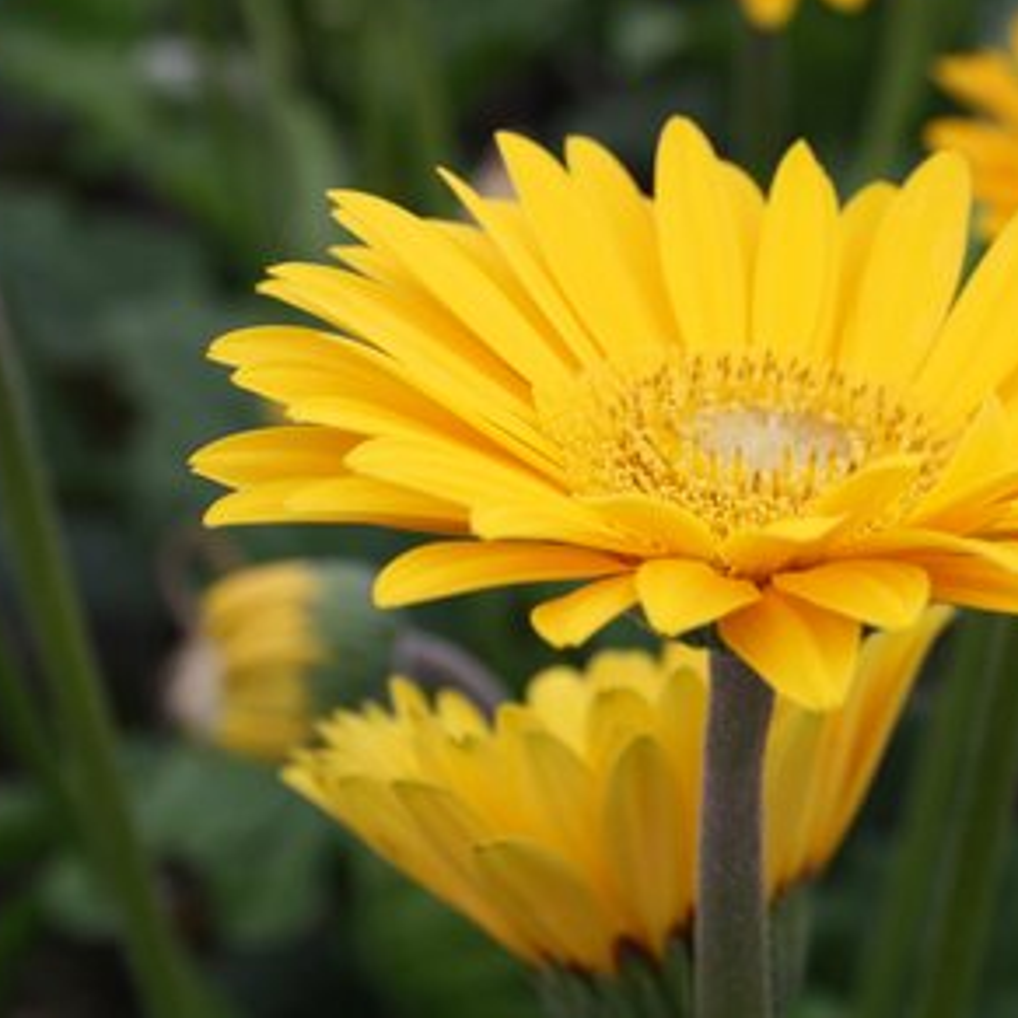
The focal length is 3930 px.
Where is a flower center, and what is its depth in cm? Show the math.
Pixel: (729, 432)
Edge pixels: (550, 432), (942, 442)
Span in the image = sqrt((942 - 550)^2 + (442 - 432)^2) = 392 px
Real span ≈ 3.6 cm
Depth = focal length * real span / span in the image = 3930 * 3.6 / 392 = 36.1 cm
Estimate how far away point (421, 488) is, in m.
0.309
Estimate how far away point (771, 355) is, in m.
0.370
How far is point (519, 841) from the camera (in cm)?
34.4
